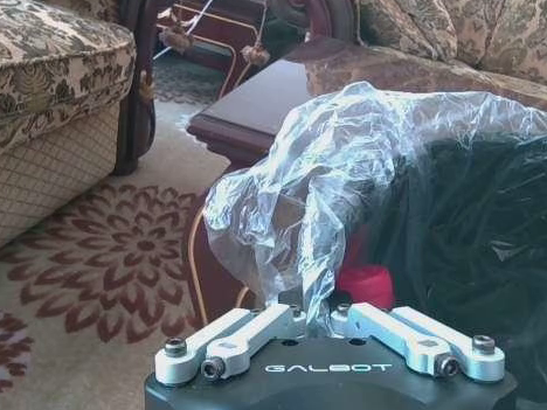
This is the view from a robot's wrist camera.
How far does the camera sit from pixel (x=298, y=22)? No need to be exact.
152 centimetres

What distance separates pixel (x=101, y=139) from pixel (x=298, y=22)? No need to be exact.
79 centimetres

Compute the depth of pixel (x=170, y=233) in camera coordinates. No need to be exact.
115 centimetres

Please report the distance between the lens and pixel (x=150, y=97). No need to be exact.
126 centimetres

How far off is pixel (x=144, y=57) from whoever took this picture? No need to be exact.
116 centimetres

i need the depth for pixel (x=101, y=139)
No need to be exact.
112 centimetres

Give the depth of pixel (x=5, y=91) relative to the camera. No need to be exact.
67 centimetres

Along the viewing direction, how far away is pixel (x=127, y=126)? No need to be exact.
122 centimetres

